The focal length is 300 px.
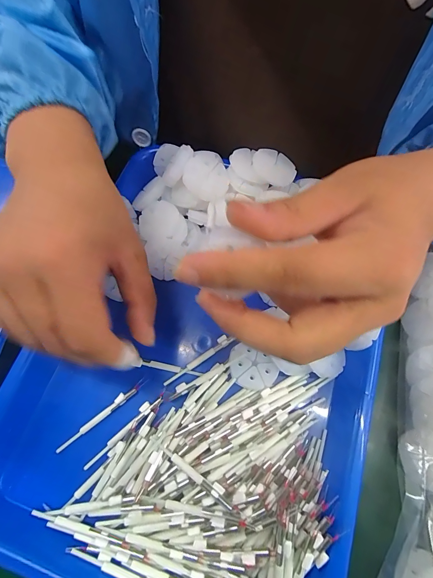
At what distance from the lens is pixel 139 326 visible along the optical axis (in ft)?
0.645

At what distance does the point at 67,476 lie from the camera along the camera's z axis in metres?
0.212

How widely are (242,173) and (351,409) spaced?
0.650 feet

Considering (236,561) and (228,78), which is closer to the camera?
(236,561)

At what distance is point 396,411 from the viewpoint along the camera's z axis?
0.225 metres

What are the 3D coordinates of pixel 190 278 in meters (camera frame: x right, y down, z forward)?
(-0.011, -0.005, 0.134)

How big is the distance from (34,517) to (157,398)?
0.356ft

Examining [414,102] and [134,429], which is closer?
[414,102]

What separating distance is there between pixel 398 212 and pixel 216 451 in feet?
0.579

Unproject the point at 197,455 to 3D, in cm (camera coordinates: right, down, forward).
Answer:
(-1.3, 11.1, 20.1)

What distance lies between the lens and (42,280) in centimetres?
15.2

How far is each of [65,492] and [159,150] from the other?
11.13 inches

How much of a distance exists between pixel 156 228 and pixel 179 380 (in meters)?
0.126

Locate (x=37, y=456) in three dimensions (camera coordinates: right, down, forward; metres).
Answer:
(-0.129, 0.121, 0.219)

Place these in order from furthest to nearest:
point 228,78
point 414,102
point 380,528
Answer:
1. point 228,78
2. point 380,528
3. point 414,102

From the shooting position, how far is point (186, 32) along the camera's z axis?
0.689ft

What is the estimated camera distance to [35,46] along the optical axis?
194mm

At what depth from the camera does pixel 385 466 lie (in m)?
0.217

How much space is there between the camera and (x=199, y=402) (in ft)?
0.732

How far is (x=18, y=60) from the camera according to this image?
190 millimetres

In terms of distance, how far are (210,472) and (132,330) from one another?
0.106 metres

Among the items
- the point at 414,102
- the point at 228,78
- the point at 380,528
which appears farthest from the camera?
the point at 228,78

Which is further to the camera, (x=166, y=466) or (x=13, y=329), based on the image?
(x=166, y=466)
